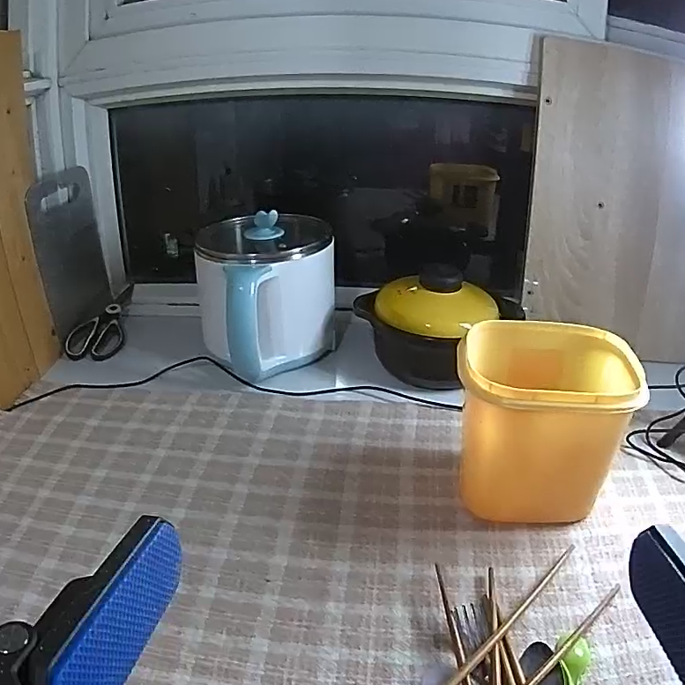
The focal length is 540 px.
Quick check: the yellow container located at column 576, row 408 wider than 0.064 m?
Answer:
yes
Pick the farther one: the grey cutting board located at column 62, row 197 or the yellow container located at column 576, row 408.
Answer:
It's the grey cutting board.
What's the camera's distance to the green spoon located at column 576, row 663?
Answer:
About 0.316 m from the camera.
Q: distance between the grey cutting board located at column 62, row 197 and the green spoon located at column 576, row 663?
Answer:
0.774 m
